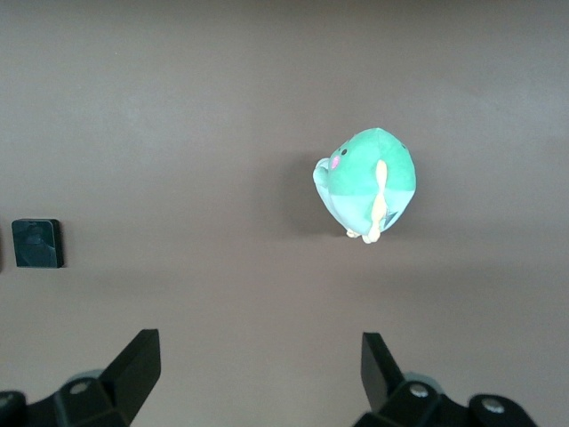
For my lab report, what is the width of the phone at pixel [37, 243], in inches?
3.0 inches
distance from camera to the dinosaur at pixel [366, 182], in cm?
37.7 centimeters
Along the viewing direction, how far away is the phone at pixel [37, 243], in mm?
577 millimeters
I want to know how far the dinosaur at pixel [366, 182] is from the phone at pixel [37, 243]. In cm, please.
55.3 centimeters
